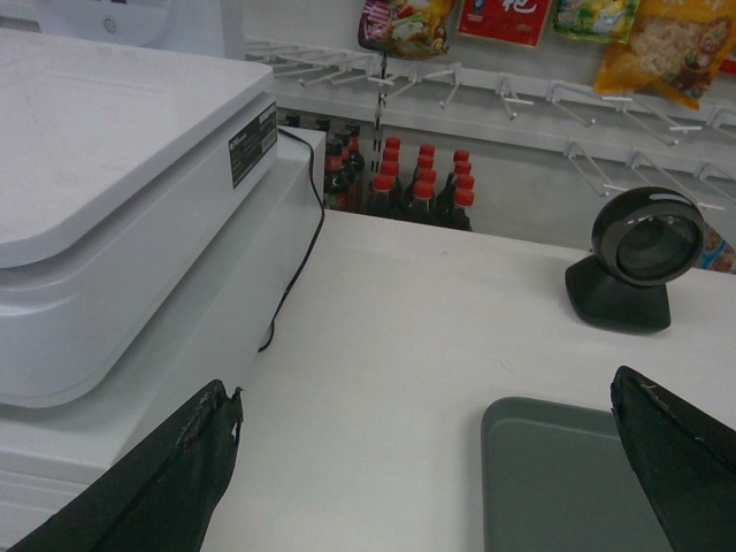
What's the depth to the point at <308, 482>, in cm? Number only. 29.8
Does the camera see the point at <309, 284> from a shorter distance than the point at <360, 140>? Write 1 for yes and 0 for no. 1
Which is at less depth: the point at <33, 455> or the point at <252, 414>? point at <33, 455>
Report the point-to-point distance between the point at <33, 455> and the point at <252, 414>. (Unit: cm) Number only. 16.7
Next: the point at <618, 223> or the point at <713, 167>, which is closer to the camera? point at <618, 223>
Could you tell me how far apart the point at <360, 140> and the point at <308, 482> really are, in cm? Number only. 82.5
